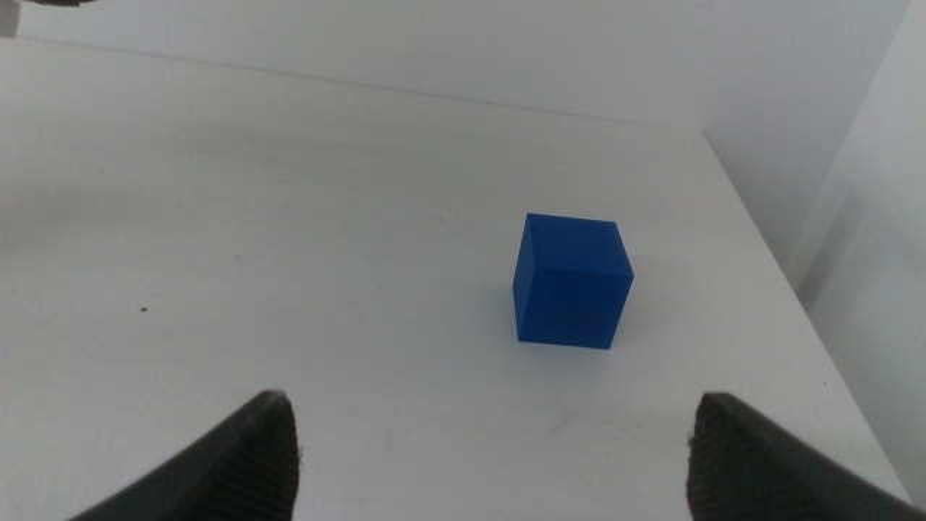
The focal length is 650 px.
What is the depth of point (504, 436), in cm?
30.6
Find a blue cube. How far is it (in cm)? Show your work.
Position in the image: (573, 274)
Opposite edges: (566, 345), (579, 218)
Apparent size = sqrt((579 - 566)**2 + (345 - 218)**2) = 128 px
True size ~ 7.1 cm
Depth = focal length * true size / apparent size = 650 * 7.1 / 128 = 36.1 cm
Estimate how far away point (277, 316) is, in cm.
35.2
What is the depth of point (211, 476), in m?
0.08
